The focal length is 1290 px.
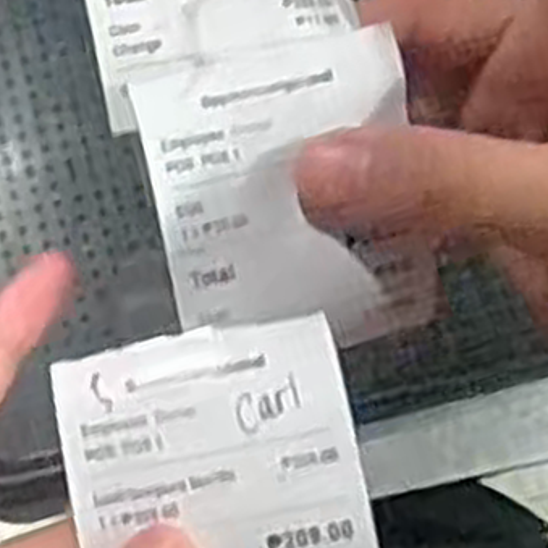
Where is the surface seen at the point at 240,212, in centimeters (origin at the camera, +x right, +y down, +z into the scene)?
(-0.7, -1.2, 25.8)

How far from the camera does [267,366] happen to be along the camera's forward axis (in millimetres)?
256

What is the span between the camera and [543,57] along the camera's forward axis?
272 millimetres

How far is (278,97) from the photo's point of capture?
259 mm

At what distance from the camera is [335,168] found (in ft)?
0.84

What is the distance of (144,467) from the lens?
0.824 feet

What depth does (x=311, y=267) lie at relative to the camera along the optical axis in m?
0.26

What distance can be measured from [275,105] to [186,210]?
0.03 m

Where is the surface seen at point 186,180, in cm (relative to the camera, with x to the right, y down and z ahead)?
(-1.7, -1.9, 25.4)

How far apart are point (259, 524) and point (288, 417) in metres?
0.02

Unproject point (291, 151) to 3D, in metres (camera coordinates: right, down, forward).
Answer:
(0.004, -0.025, 0.259)

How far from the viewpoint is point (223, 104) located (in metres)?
0.26

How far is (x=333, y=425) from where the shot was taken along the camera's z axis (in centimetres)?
25.4

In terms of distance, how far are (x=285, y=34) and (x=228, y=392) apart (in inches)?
2.92

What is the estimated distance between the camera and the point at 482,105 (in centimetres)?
28.3

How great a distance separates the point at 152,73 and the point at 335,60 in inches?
1.48

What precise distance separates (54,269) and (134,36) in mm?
51

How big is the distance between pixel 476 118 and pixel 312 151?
0.152 feet
